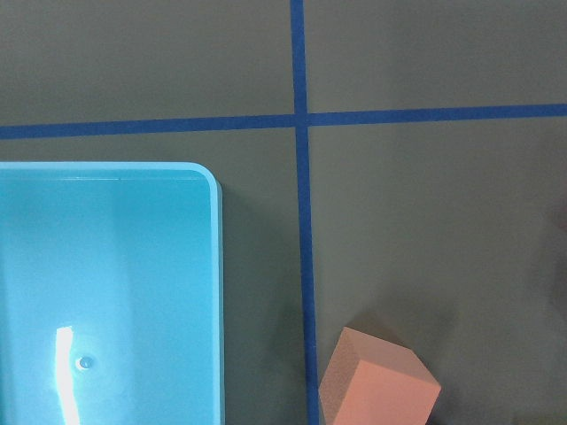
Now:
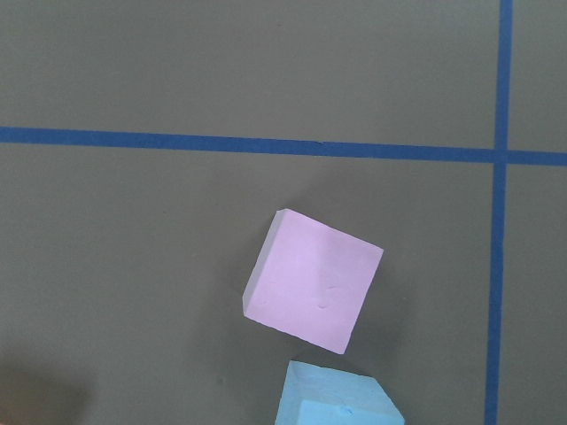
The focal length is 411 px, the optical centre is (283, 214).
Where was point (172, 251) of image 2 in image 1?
[515, 202]
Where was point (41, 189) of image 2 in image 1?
[414, 160]
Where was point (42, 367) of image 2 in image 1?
[421, 297]
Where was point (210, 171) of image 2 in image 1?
[543, 134]
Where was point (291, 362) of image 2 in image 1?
out of view
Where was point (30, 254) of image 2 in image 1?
[408, 211]
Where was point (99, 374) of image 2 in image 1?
[462, 300]
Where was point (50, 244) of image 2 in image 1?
[423, 203]
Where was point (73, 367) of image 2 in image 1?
[443, 296]
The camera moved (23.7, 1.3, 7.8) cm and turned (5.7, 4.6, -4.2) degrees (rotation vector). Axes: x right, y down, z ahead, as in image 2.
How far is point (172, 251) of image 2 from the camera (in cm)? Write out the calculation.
Same point in image 1: (515, 202)
Lens distortion: small
Without the rotation = (515, 202) rotated by (-5.7, -4.6, 4.2) degrees = (473, 258)
Shift in x = 473 − 172 = 301 px
Pixels from centre = 473 − 283 = 190 px
Depth = (focal length × move right − pixels from centre × move ahead) ÷ shift = (411 × 23.7 − 190 × 7.8) ÷ 301 = (9740.7 − 1482) ÷ 301 = 8258.7 ÷ 301 = 27.4 cm
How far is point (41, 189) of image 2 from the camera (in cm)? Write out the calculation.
Same point in image 1: (414, 160)
Lens distortion: small
Without the rotation = (414, 160) rotated by (-5.7, -4.6, 4.2) degrees = (380, 210)
Shift in x = 380 − 41 = 339 px
Pixels from centre = 380 − 283 = 97 px
Depth = (focal length × move right − pixels from centre × move ahead) ÷ shift = (411 × 23.7 − 97 × 7.8) ÷ 339 = (9740.7 − 756.6) ÷ 339 = 8984.1 ÷ 339 = 26.5 cm
